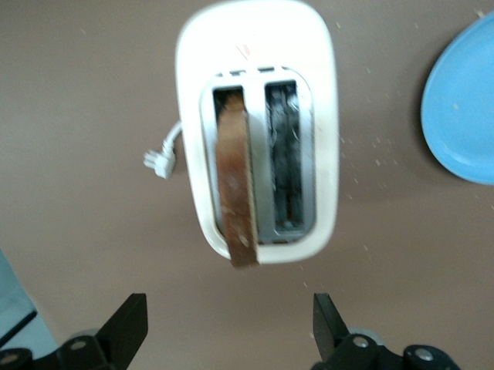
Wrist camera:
Aiming the tool tip at the blue plate at column 458, row 92 without moving forward requires 260 millimeters to the right and 159 millimeters up.
Counting only the direction the gripper points, the blue plate at column 458, row 92 is ahead of the jaw tips by 205 millimeters.
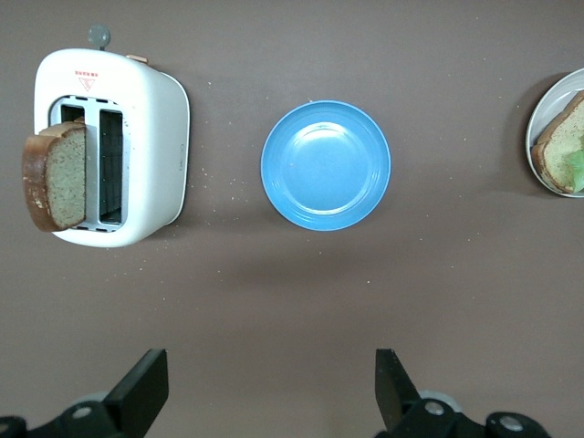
Aiming the tool tip at the blue plate at column 325, row 157 without moving forward requires 57 millimeters to the right and 130 millimeters up.
Counting only the direction the gripper points, the bread slice at column 53, row 155 is ahead of the jaw tips by 181 millimeters.
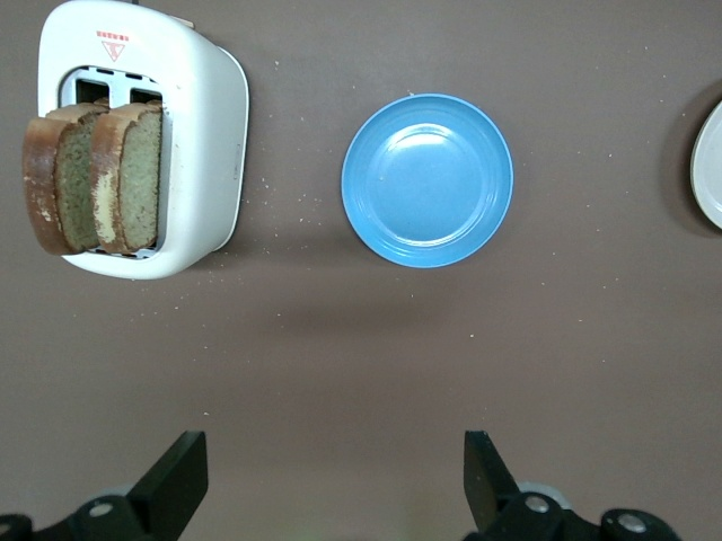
Aiming the tool tip at the bread slice at column 56, row 147 without moving forward requires 193 millimeters to the left and 136 millimeters up.
Counting only the direction the gripper points, the bread slice at column 56, row 147 is ahead of the jaw tips by 133 millimeters.
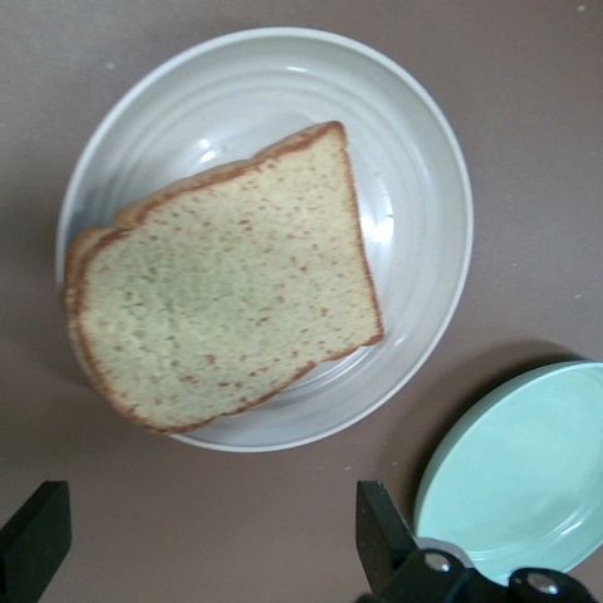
Aiming the tool tip at the bread slice at column 225, row 283 without moving forward requires 1 millimeter to the right and 68 millimeters up.
Counting only the direction the gripper points, the blue plate at column 533, row 480 is ahead of the jaw tips by 200 millimeters.
